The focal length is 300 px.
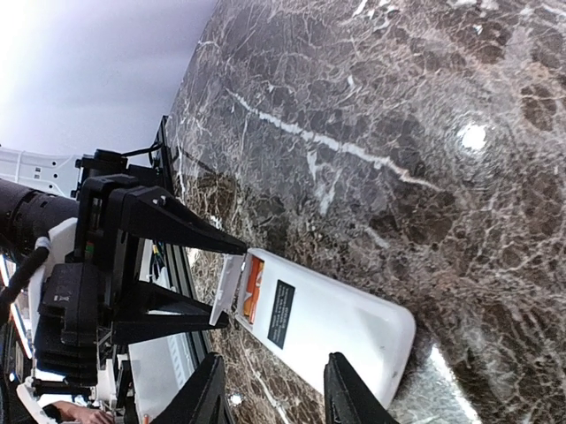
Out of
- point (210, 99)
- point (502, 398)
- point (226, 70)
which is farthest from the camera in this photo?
point (210, 99)

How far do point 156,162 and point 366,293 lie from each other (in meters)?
0.502

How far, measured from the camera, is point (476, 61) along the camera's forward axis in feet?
0.328

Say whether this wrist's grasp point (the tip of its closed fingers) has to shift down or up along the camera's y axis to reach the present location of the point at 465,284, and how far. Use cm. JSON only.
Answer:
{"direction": "up", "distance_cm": 2.4}

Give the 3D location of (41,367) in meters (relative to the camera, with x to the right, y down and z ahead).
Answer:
(-0.080, 0.053, 0.073)

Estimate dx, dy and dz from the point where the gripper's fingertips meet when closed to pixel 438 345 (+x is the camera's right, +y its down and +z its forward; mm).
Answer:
(66, 2, 9)

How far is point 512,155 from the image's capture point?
0.088m

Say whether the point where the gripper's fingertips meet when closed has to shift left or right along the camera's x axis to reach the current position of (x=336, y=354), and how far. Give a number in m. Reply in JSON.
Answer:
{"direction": "right", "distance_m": 0.019}

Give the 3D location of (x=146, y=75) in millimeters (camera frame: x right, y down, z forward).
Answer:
(-263, -281, 540)

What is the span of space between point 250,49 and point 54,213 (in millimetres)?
247

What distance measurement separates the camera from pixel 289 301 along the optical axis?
0.158 meters

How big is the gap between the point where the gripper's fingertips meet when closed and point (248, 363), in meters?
0.139

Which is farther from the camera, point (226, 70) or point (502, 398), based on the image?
point (226, 70)

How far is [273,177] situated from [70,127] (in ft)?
1.958

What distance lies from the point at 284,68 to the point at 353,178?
127 mm

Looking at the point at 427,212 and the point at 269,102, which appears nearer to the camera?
the point at 427,212

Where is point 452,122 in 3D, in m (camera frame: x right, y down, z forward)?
(0.076, -0.039, 0.110)

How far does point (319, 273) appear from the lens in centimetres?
15.3

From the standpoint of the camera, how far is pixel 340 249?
157mm

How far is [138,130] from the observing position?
63.0cm

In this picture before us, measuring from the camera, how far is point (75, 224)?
146 millimetres

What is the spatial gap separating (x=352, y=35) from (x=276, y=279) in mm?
159

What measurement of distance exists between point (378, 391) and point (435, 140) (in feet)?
0.357

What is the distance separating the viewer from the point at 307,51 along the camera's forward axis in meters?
0.204

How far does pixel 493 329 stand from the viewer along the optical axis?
8.5 cm

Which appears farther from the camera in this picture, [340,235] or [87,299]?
[340,235]

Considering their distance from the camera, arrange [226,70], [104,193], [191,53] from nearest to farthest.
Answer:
1. [104,193]
2. [226,70]
3. [191,53]
